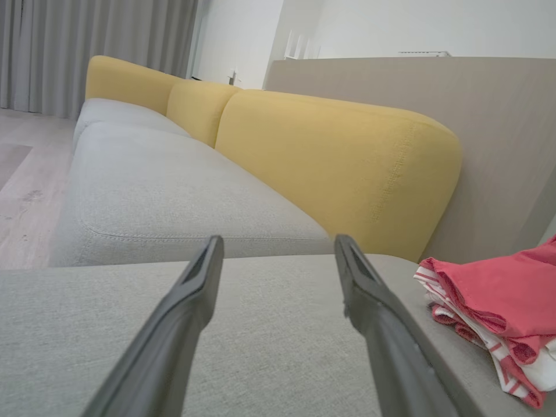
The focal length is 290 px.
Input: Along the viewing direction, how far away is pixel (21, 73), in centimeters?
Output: 254.4
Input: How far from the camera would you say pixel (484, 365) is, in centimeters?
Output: 29.1
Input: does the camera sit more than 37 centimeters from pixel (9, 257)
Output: yes
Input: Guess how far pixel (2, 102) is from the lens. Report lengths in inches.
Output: 99.7
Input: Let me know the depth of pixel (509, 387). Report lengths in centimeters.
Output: 25.8
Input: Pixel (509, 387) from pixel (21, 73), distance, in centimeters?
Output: 373.7
